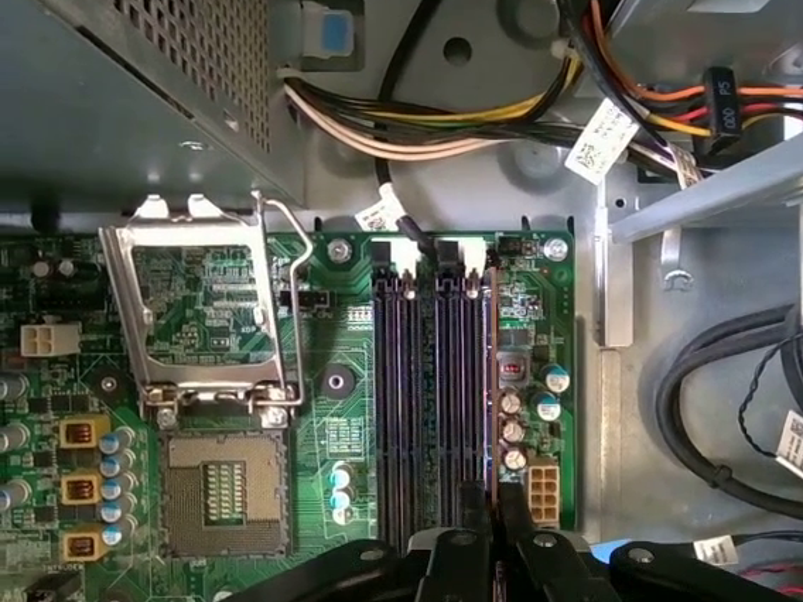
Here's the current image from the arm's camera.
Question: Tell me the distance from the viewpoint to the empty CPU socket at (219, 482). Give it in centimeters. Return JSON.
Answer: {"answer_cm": 18.6}

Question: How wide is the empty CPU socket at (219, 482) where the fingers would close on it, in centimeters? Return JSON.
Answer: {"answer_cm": 4.0}

